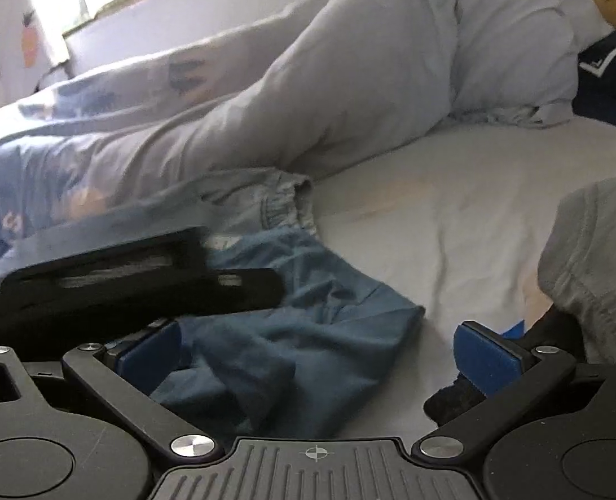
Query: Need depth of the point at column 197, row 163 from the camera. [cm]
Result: 62.0 cm
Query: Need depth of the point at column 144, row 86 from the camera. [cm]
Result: 78.8 cm
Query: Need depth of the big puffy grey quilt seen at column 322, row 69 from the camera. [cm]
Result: 61.4 cm
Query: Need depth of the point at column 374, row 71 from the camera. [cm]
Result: 63.9 cm
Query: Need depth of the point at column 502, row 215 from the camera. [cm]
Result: 45.9 cm
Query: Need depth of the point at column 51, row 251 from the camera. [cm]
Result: 65.6 cm
